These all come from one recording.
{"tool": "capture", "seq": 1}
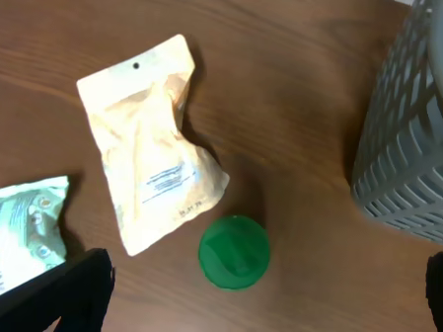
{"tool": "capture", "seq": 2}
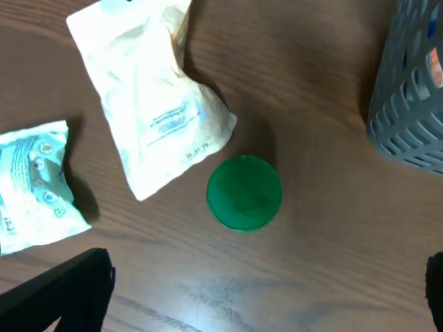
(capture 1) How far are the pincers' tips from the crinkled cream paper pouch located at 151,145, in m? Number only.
0.30
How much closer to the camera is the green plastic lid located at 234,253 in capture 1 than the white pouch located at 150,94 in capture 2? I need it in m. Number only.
0.05
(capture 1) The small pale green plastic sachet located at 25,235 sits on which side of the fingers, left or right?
left
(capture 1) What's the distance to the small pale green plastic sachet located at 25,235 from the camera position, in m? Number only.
0.30
